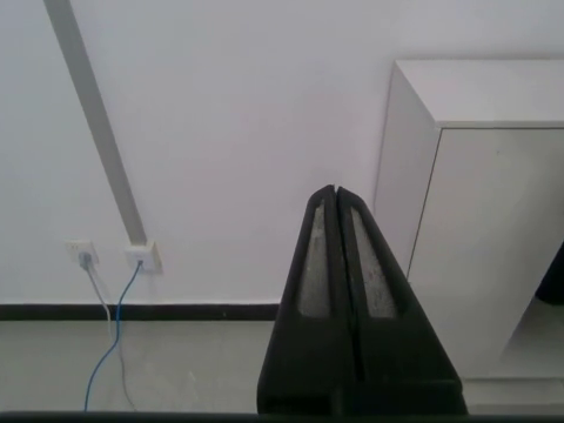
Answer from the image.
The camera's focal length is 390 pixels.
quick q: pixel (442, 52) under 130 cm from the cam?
Yes
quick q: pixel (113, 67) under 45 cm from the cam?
No
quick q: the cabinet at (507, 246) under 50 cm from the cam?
No
